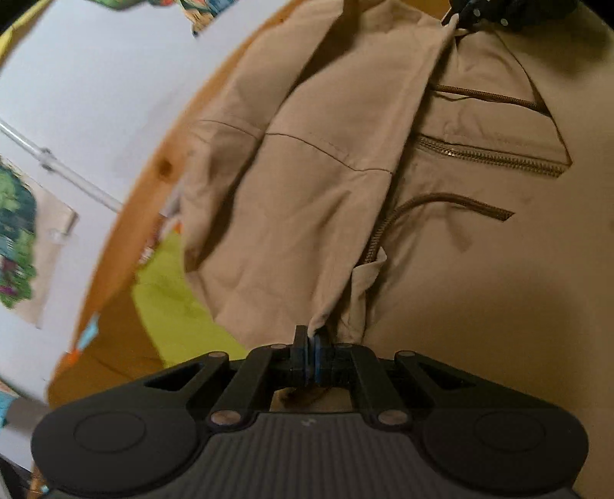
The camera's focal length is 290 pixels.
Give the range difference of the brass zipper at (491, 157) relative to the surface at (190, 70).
-22.2 cm.

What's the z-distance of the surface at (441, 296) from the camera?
13.0 cm.

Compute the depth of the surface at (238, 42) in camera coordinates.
36.5 cm.

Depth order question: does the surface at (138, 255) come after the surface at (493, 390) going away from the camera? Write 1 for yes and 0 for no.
1

